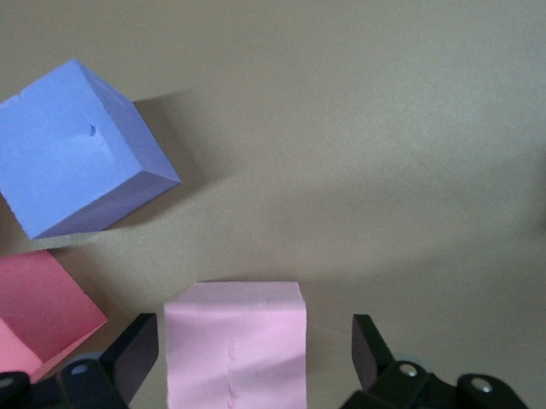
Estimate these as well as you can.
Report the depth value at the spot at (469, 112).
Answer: ~20.7 centimeters
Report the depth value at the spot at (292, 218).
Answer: ~20.5 centimeters
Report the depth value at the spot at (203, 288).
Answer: ~18.5 centimeters
